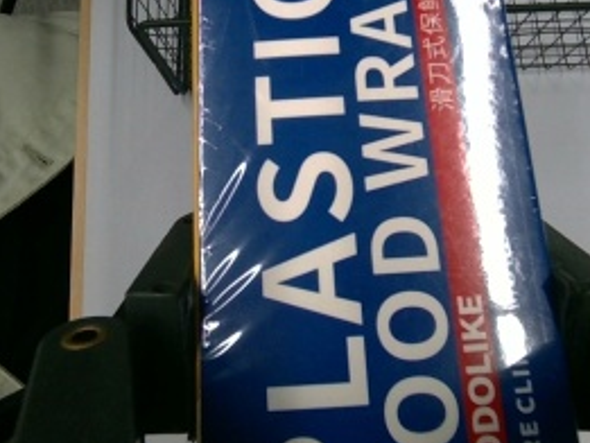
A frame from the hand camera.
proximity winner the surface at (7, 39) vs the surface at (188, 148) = the surface at (188, 148)
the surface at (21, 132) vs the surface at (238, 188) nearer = the surface at (238, 188)
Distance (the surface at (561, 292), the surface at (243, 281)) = 1.6 inches
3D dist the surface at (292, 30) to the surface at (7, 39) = 15.3 inches
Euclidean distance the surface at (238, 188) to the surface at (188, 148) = 9.1 inches
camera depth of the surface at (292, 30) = 2.8 inches
